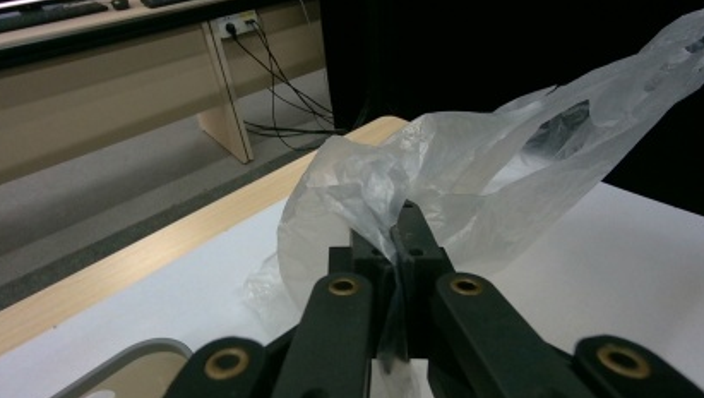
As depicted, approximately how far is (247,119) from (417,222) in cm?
223.9

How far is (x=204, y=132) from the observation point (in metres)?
2.269

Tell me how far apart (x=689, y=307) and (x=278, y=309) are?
0.387 meters

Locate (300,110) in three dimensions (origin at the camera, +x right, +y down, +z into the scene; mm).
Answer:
(-300, -516, 2181)

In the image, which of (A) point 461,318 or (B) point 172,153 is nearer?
(A) point 461,318

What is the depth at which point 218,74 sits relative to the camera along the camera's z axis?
1608mm

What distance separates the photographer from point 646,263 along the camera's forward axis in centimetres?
38.2

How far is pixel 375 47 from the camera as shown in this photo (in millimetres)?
1440

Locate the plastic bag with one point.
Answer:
(468,175)

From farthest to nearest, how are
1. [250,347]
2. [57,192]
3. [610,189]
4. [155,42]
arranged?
1. [57,192]
2. [155,42]
3. [610,189]
4. [250,347]

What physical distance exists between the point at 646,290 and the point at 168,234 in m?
0.566

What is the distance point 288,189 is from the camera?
570 millimetres

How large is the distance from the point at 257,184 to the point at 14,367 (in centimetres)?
34.8

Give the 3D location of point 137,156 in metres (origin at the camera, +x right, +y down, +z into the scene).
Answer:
(-1.214, -0.238, 2.096)

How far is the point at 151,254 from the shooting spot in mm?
486

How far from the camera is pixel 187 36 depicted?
1467mm

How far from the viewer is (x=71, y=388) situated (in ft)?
0.788

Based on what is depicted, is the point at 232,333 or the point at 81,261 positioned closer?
the point at 232,333
